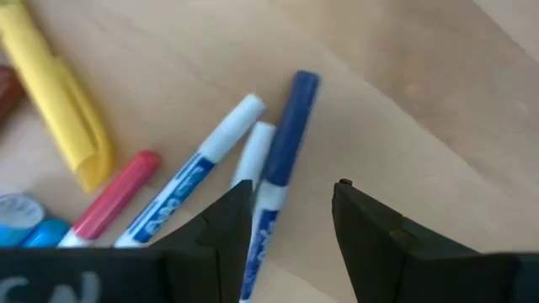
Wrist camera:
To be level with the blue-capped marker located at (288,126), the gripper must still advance 0.6 in.
